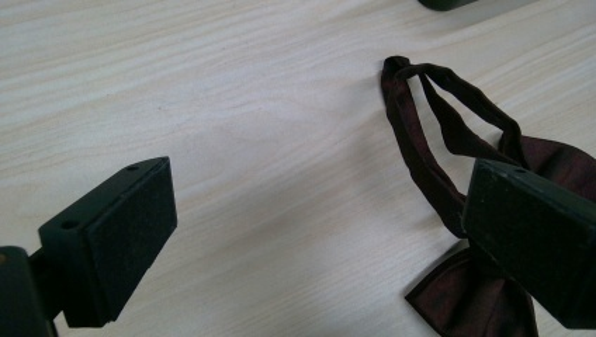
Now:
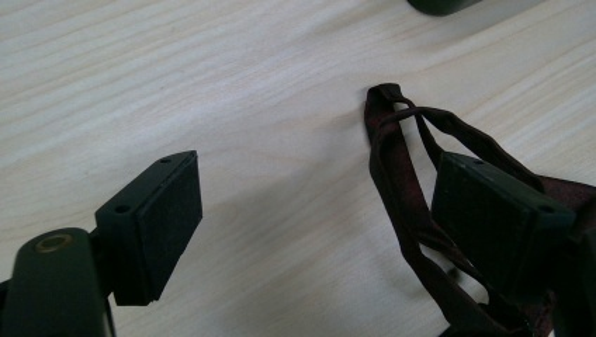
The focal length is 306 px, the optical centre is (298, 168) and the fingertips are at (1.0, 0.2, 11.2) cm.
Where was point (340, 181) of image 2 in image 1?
[361, 130]
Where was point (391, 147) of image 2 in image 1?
[402, 102]
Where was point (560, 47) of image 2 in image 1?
[534, 41]
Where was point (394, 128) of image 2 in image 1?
[404, 88]
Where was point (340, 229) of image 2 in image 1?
[358, 168]
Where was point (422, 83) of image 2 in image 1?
[427, 59]
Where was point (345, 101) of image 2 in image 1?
[365, 69]
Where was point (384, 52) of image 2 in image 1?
[397, 35]
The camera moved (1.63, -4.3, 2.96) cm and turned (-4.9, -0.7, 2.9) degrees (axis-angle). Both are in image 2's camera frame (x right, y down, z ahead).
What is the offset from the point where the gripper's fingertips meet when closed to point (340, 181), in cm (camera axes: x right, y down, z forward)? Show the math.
Match in image 1: (361, 130)
Lens distortion: small
Corrected for the turn = (361, 130) rotated by (4.9, 0.7, -2.9) degrees = (363, 100)
Parallax in y = 100 - 181 = -81 px
Pixels from centre = 100 - 168 = -68 px
Depth = (focal length × move down - pixels from centre × move ahead) / parallax = (306 × (-4.3) - (-68) × 2.96) / (-81) = (-1315.8 - (-201.28)) / (-81) = -1114.52 / (-81) = 13.8 cm
Right of the camera = (x - centre x) × depth / focal length = (340 - 298) × 13.8 / 306 = 1.9 cm
Down from the camera = (y - centre y) × depth / focal length = (181 - 168) × 13.8 / 306 = 0.6 cm
Offset = (right, down, depth) - fingertips = (1.9, 0.6, 13.8) - (1.0, 0.2, 11.2) = (0.9, 0.4, 2.6) cm
Between the fingers? no
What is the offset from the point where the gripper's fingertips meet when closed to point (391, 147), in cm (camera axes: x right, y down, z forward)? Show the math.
Match in image 1: (402, 102)
Lens distortion: small
Corrected for the turn = (402, 102) rotated by (4.9, 0.7, -2.9) degrees = (404, 68)
Parallax in y = 68 - 147 = -79 px
Pixels from centre = 68 - 168 = -100 px
Depth = (focal length × move down - pixels from centre × move ahead) / parallax = (306 × (-4.3) - (-100) × 2.96) / (-79) = (-1315.8 - (-296)) / (-79) = -1019.8 / (-79) = 12.9 cm
Right of the camera = (x - centre x) × depth / focal length = (391 - 298) × 12.9 / 306 = 3.9 cm
Down from the camera = (y - centre y) × depth / focal length = (147 - 168) × 12.9 / 306 = -0.9 cm
Offset = (right, down, depth) - fingertips = (3.9, -0.9, 12.9) - (1.0, 0.2, 11.2) = (2.9, -1.1, 1.7) cm
Between the fingers? no
